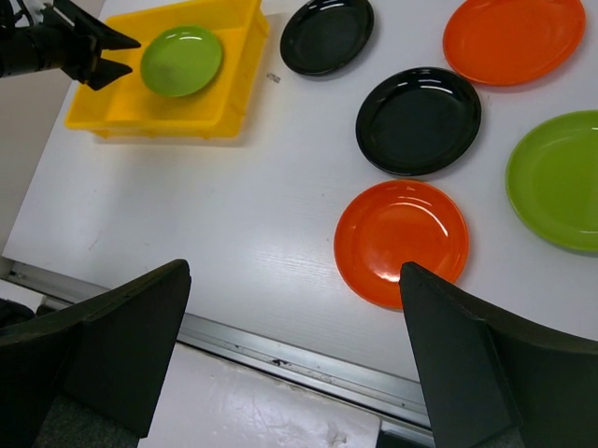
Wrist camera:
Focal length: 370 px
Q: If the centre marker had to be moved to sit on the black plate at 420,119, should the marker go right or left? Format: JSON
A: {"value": "right"}
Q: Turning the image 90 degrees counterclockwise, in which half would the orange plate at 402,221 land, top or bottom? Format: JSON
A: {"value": "top"}
